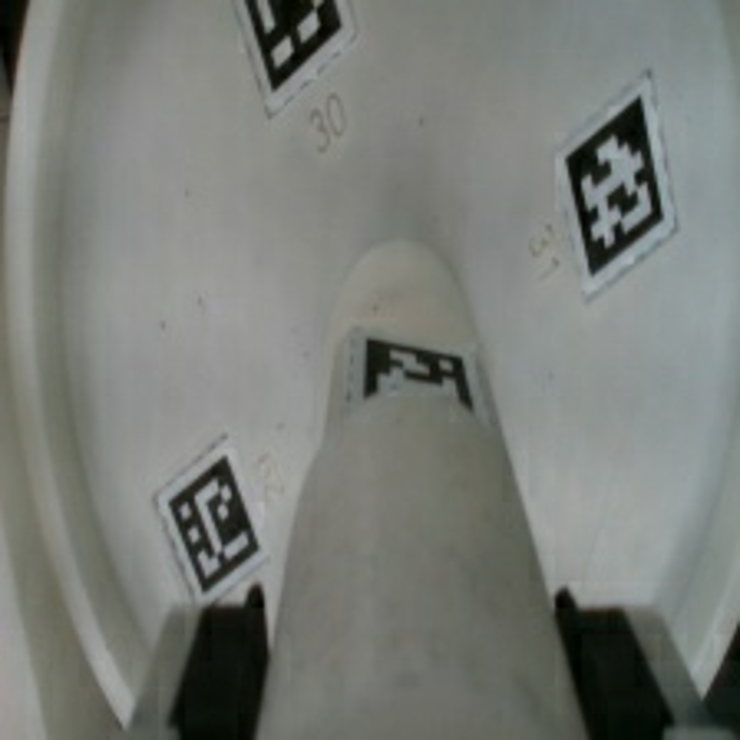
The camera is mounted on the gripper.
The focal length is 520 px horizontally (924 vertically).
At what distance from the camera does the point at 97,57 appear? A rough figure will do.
130 mm
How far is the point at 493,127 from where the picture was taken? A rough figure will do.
132 mm
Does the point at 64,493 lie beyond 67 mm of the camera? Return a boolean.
true
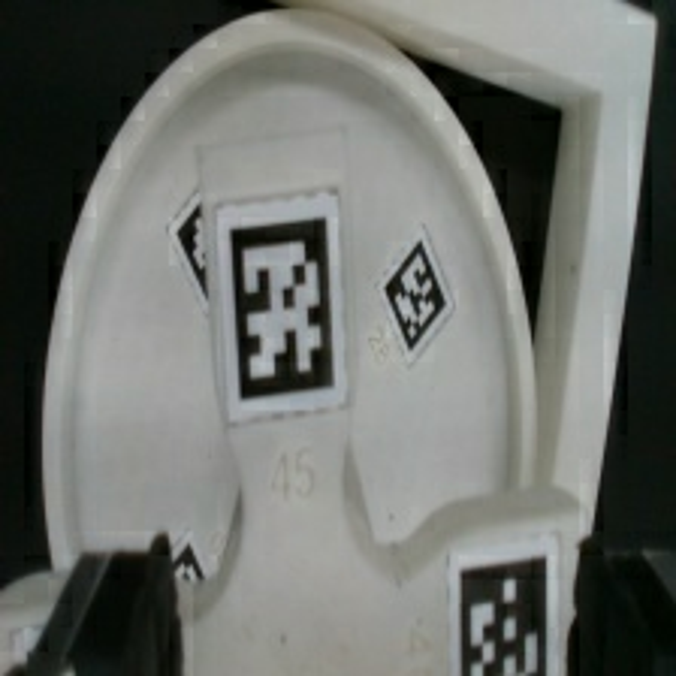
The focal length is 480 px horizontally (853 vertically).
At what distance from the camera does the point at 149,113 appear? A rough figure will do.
180 mm
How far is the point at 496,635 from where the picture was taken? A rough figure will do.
104 mm
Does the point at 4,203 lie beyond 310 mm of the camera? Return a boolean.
false
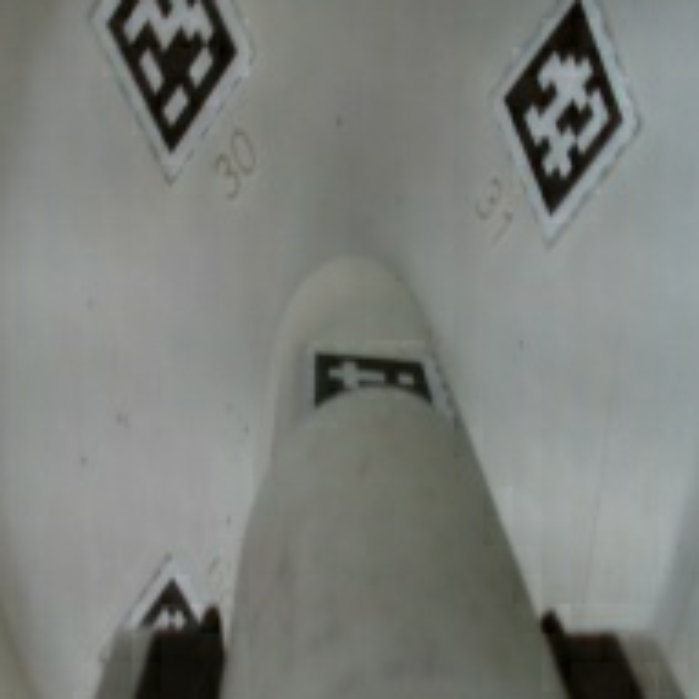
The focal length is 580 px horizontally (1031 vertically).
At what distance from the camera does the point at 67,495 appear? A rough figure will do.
142 mm
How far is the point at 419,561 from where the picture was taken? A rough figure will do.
68 mm
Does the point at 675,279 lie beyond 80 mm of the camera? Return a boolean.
true
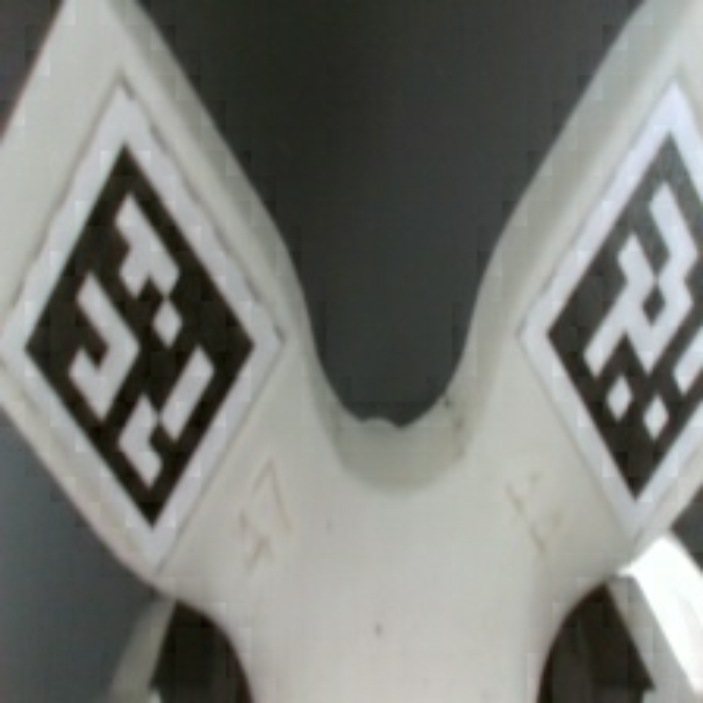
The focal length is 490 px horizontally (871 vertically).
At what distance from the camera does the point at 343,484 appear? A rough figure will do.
70 mm
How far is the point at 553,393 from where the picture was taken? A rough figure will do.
67 mm
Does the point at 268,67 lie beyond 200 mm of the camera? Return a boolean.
false
